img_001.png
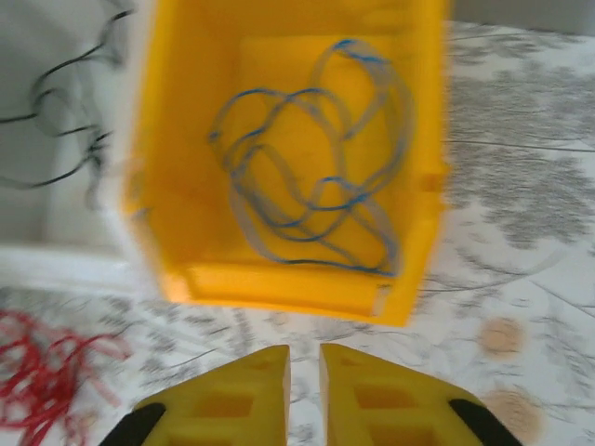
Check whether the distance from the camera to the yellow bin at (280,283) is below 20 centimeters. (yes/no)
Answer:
Yes.
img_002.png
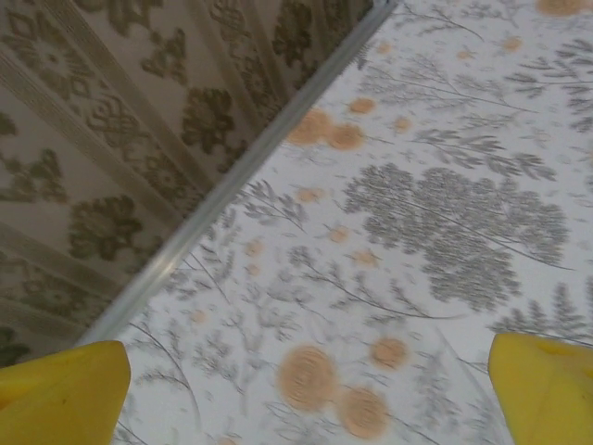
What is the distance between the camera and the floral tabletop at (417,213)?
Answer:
27.1 centimeters.
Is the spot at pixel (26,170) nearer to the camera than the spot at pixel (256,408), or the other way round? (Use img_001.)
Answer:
The spot at pixel (256,408).
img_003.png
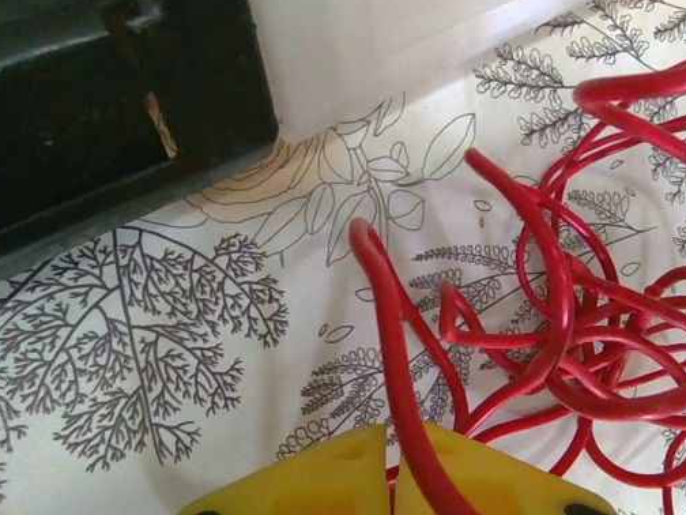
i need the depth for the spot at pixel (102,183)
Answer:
7.0 centimeters.
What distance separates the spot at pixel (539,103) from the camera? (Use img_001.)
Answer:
20.2 centimeters.
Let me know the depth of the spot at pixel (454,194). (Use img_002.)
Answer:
27.1 centimeters.
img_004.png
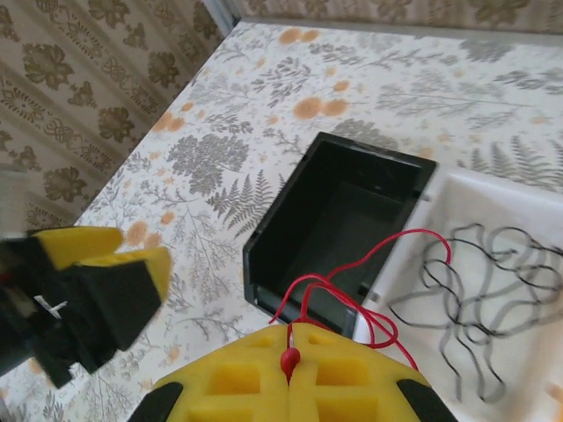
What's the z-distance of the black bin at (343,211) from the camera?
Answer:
38.0 centimeters.
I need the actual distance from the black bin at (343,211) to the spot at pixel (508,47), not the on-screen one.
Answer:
27.5 centimeters.
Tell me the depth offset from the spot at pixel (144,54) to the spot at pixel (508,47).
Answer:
-22.9 centimeters.
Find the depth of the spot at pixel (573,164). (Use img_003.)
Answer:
12.7 centimeters.
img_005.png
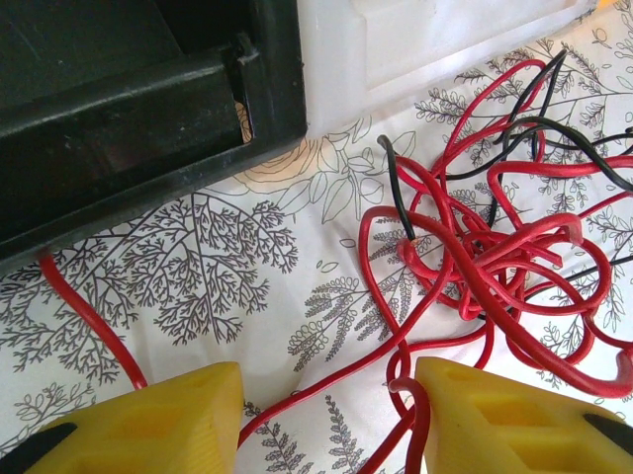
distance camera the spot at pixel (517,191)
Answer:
15.2 centimeters.
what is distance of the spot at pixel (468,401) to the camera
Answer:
6.9 centimeters.
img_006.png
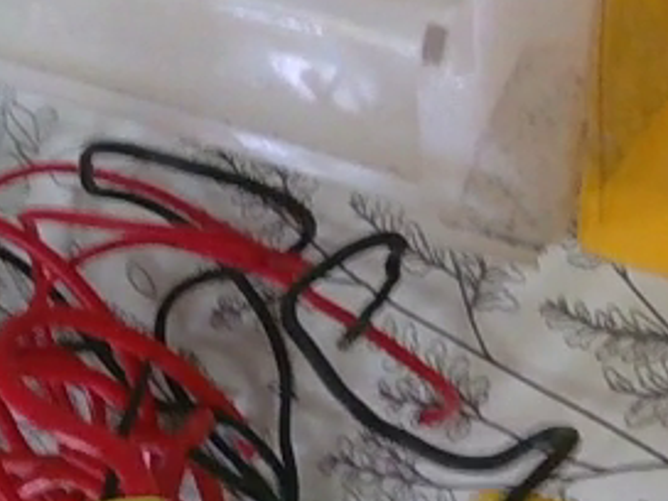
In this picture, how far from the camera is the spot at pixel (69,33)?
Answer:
11.2 centimeters.
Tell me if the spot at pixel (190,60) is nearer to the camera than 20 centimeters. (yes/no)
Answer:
Yes.
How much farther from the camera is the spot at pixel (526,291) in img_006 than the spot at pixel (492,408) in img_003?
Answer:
2.4 centimeters.
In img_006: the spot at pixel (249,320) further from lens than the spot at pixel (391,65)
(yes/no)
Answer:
Yes.
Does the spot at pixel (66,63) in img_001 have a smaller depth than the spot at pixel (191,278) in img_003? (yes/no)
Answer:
No.
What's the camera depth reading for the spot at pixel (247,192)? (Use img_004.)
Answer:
45.1 centimeters.
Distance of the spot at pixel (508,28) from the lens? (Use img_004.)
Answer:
42.9 centimeters.
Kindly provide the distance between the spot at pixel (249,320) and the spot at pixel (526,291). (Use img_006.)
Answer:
4.3 centimeters.
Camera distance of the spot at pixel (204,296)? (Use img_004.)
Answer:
40.1 centimeters.
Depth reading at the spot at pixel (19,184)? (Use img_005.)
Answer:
6.8 centimeters.
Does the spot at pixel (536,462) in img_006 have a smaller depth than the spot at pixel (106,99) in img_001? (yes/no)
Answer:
Yes.
